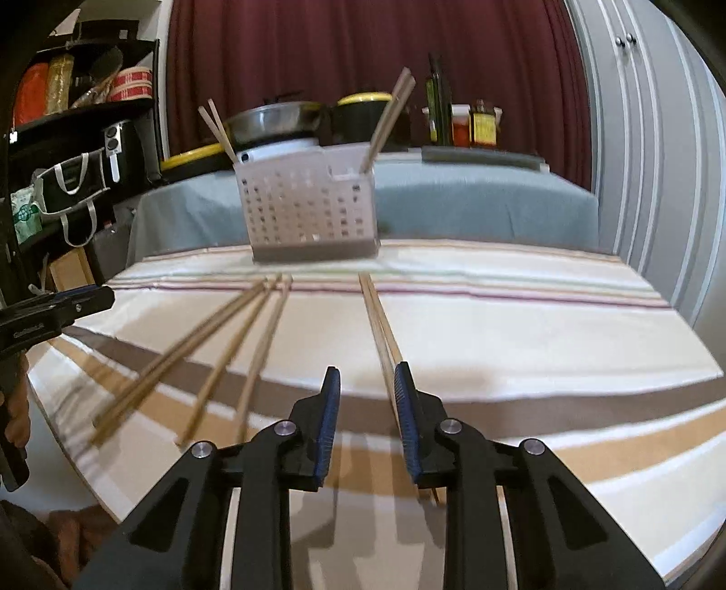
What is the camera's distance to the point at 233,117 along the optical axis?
0.552 meters

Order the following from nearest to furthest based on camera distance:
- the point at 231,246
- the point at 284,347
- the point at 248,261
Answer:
1. the point at 284,347
2. the point at 248,261
3. the point at 231,246

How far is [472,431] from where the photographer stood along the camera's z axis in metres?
0.073

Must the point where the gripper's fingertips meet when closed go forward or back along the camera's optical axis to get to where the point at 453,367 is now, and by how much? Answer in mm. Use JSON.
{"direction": "forward", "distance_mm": 47}

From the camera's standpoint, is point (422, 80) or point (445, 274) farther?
point (422, 80)

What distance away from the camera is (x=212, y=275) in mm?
359

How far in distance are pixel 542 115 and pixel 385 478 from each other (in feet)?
3.537

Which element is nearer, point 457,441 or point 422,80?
point 457,441

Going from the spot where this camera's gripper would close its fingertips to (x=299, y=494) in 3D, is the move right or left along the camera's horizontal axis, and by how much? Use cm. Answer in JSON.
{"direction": "left", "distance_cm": 3.4}

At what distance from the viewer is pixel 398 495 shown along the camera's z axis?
0.349 feet

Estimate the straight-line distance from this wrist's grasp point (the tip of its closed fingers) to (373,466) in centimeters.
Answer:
4.4

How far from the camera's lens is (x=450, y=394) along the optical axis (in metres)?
0.157

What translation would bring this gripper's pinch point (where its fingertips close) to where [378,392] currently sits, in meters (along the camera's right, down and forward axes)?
(0.006, 0.016, 0.035)

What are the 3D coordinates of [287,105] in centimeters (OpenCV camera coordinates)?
(-20.5, -51.4, 55.5)

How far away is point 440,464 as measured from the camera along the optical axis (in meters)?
0.066

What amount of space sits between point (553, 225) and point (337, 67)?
0.973 m

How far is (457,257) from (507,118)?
838mm

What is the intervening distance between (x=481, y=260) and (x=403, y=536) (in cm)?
31.3

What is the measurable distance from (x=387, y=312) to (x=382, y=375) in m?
0.076

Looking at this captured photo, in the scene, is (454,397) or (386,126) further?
(386,126)

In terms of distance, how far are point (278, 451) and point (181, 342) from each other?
0.699 ft

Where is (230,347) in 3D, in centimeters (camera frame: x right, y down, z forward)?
(-11.4, 3.5, 20.9)

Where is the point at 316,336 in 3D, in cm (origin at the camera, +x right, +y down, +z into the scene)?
(-4.0, 2.4, 21.9)

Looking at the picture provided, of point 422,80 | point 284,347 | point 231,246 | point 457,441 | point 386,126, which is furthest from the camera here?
point 422,80

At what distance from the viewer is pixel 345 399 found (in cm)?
16.1

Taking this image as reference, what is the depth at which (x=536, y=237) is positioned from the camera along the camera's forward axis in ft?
1.547

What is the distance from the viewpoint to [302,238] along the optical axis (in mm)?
353
